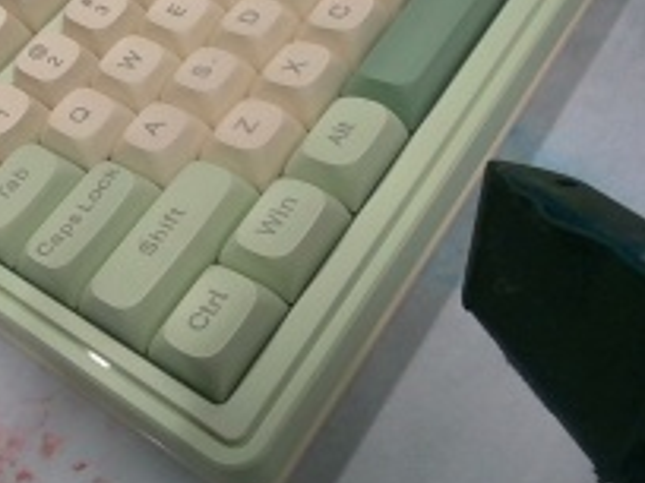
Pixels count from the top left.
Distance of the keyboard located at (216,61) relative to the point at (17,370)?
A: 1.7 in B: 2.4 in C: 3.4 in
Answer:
C
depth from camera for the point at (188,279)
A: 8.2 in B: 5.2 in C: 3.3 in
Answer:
B
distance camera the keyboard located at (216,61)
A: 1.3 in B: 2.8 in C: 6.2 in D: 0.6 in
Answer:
C
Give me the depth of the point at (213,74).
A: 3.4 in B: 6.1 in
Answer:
B
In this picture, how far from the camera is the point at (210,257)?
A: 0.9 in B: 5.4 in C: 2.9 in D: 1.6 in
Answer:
B
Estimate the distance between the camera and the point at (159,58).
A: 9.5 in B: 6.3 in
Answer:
B
